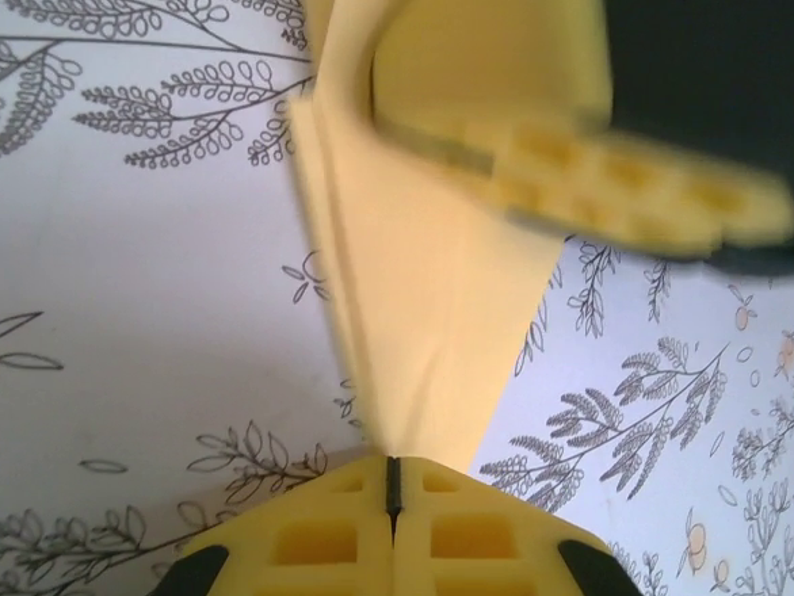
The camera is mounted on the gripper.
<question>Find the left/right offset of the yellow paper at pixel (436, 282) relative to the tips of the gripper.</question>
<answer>Right 0.9 cm</answer>
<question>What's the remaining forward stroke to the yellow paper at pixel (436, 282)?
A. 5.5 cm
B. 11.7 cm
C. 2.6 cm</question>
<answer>C</answer>
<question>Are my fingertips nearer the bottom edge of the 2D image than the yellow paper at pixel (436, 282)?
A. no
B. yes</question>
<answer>B</answer>
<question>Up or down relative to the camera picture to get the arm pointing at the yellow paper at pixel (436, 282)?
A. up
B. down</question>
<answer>A</answer>
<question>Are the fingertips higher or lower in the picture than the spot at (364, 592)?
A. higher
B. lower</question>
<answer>A</answer>
